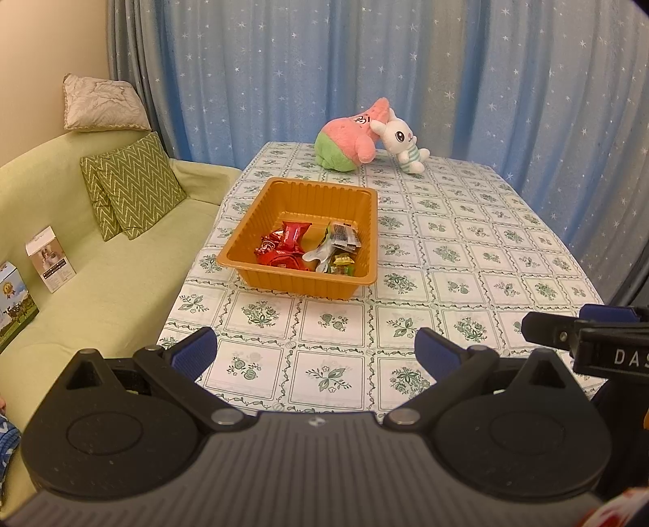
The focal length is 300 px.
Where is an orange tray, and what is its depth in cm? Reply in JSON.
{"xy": [300, 189], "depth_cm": 58.9}
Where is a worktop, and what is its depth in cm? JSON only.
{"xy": [467, 260], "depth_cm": 51.8}
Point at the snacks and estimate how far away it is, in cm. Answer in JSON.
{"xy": [293, 236], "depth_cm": 50.0}
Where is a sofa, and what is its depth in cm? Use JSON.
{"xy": [122, 280], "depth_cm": 89.8}
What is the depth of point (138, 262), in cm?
97.3
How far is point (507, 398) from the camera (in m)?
0.06
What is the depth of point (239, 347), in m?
0.37
